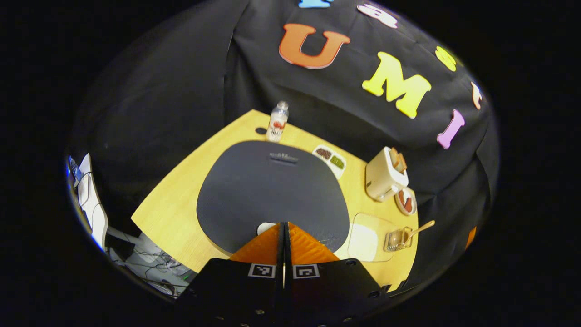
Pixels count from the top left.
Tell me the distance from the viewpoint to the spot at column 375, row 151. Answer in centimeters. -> Around 70.9 cm
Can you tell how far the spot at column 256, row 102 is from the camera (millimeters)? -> Around 723 mm
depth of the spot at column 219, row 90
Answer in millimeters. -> Around 652 mm
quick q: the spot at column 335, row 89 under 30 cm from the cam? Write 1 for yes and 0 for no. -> 0
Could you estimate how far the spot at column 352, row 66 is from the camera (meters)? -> Around 0.462 m
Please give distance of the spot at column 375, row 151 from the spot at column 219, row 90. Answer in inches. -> Around 38.1 in
